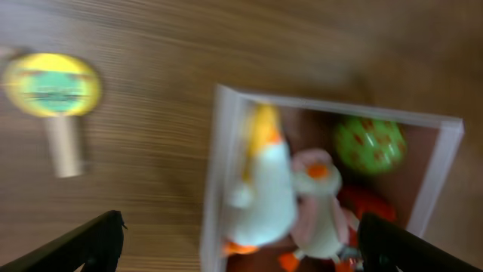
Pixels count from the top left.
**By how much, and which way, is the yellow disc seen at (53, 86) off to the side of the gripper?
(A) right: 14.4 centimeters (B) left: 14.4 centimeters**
B

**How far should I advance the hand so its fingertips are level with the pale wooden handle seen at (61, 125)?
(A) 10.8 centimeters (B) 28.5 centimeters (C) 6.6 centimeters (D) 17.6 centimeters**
A

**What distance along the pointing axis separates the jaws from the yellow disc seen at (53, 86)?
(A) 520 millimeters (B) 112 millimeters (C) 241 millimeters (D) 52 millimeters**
B

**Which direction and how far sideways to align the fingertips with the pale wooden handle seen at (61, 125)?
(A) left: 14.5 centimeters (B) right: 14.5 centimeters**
A

